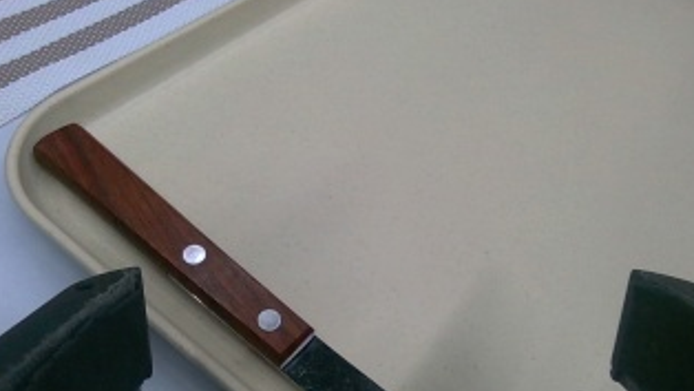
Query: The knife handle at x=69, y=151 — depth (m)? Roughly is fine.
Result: 0.14m.
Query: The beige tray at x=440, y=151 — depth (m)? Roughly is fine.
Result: 0.18m.
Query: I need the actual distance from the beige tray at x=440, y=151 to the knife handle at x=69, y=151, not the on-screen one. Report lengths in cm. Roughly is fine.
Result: 12cm.
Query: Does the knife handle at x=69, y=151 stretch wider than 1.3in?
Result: No.
